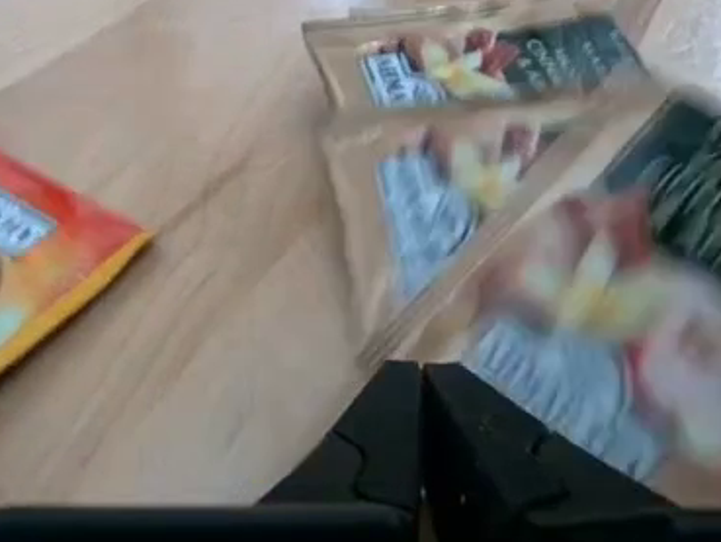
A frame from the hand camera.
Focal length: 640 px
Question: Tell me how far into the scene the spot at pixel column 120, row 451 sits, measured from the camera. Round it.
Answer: Approximately 10 cm

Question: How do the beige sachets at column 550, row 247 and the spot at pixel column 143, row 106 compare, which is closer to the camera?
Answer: The beige sachets at column 550, row 247

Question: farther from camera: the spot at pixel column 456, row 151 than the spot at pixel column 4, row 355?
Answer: Yes

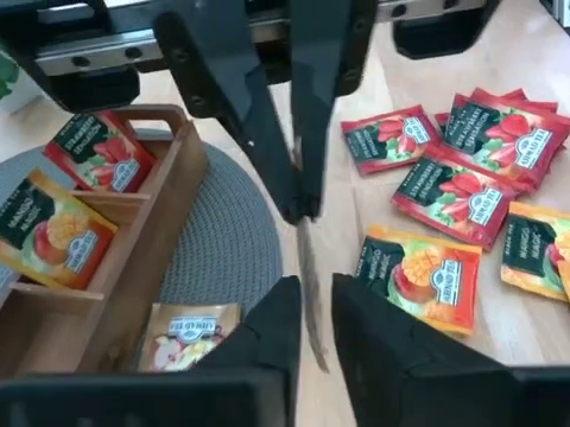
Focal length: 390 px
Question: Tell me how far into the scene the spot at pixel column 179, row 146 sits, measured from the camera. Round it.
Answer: Approximately 30 cm

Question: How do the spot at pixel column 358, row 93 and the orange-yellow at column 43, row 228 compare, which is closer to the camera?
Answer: The orange-yellow at column 43, row 228

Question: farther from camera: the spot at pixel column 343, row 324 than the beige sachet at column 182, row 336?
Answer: No

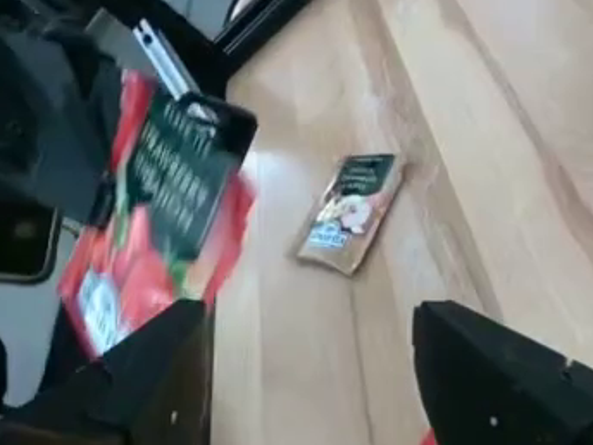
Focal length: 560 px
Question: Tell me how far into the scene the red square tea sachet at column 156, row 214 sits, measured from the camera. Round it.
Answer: Approximately 13 cm

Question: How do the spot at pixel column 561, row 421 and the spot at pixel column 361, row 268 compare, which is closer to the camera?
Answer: The spot at pixel column 561, row 421

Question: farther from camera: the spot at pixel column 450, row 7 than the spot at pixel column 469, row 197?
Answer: Yes

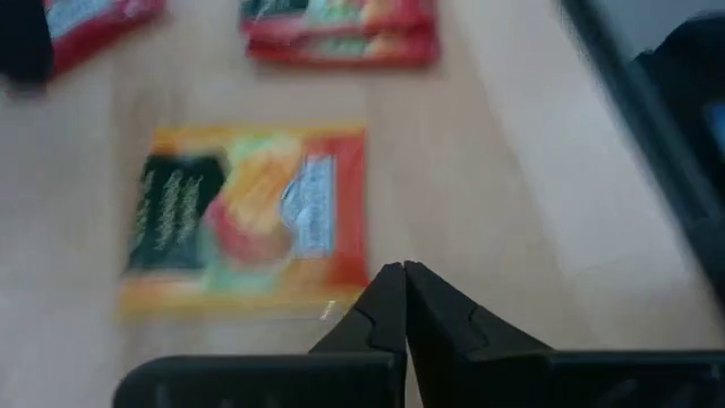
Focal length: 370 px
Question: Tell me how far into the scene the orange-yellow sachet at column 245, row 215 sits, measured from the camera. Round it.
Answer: Approximately 12 cm

